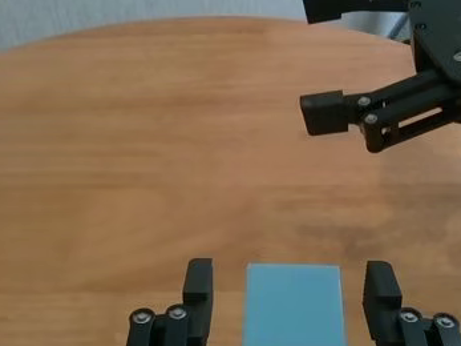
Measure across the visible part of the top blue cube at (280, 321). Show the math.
Physical size ≈ 2.9 cm
Edge pixels: (243, 321), (344, 321)
Size in the image = 344 - 243 = 101 px
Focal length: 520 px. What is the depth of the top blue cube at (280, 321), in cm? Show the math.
Depth = focal length × physical size / size in the image = 520 × 2.9 / 101 = 14.9 cm
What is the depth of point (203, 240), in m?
0.292
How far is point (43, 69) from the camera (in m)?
0.435
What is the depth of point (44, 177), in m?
0.335
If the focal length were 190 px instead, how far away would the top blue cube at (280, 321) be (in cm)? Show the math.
Depth = focal length × physical size / size in the image = 190 × 2.9 / 101 = 5.5 cm
